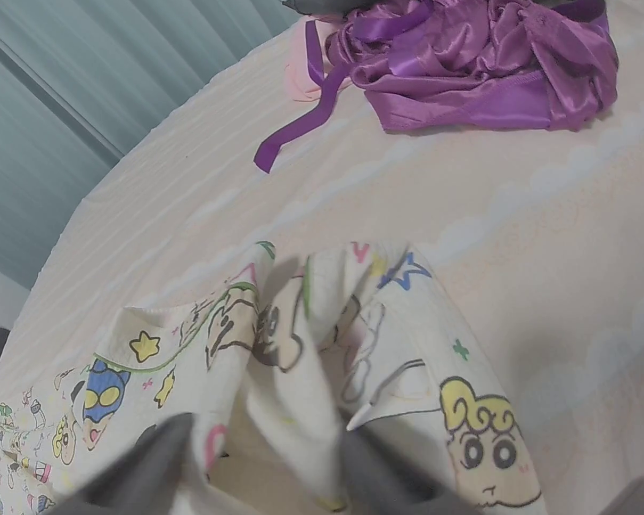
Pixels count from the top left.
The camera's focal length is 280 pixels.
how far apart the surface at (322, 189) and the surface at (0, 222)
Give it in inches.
91.9 inches
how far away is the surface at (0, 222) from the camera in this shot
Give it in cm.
105.9 centimeters
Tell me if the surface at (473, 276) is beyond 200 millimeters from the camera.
nope
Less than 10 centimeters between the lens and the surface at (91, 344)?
nope
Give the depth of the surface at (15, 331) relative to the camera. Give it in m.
0.463 meters
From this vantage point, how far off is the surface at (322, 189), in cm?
18.8 centimeters
